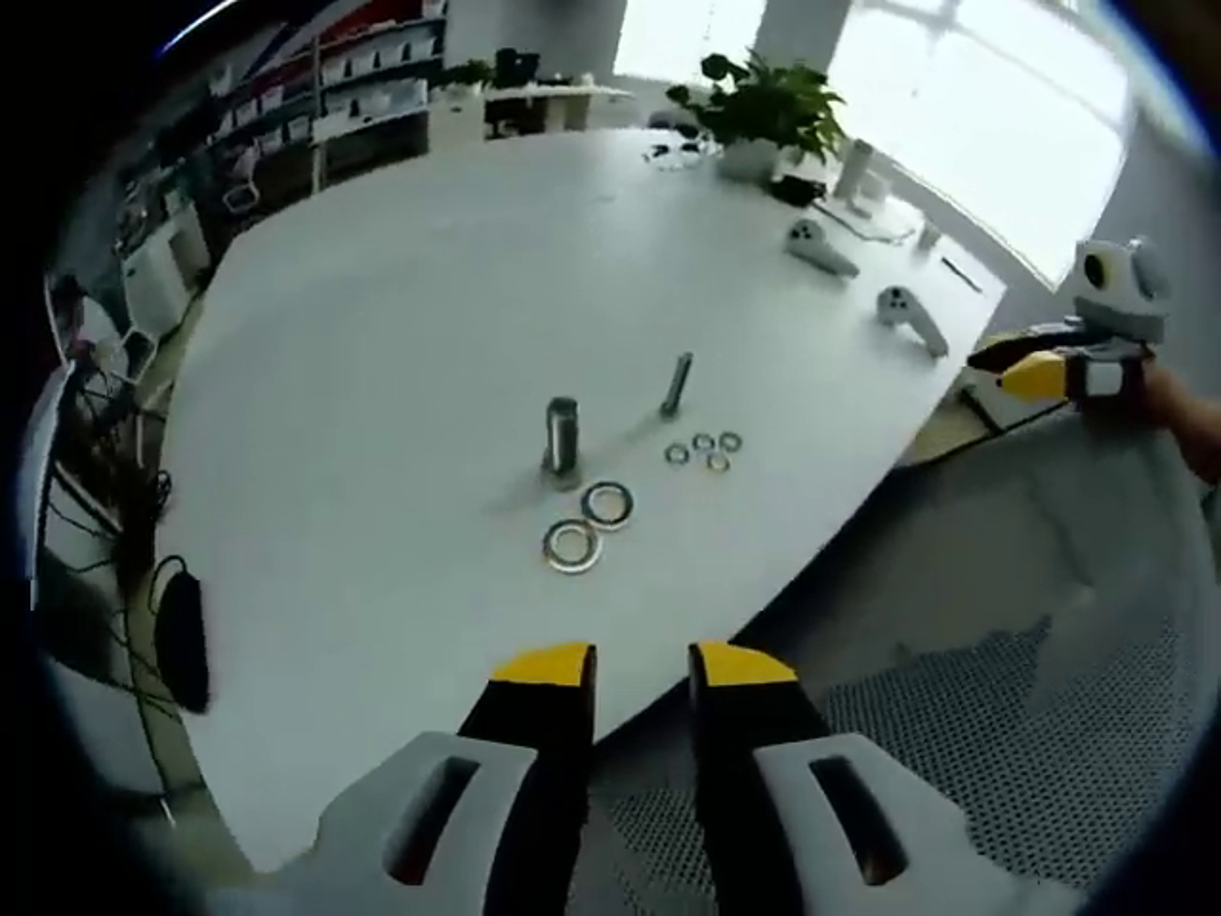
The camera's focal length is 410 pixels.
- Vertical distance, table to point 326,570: 0.0 centimeters.
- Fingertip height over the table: 11.2 centimeters.
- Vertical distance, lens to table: 24.2 centimeters.
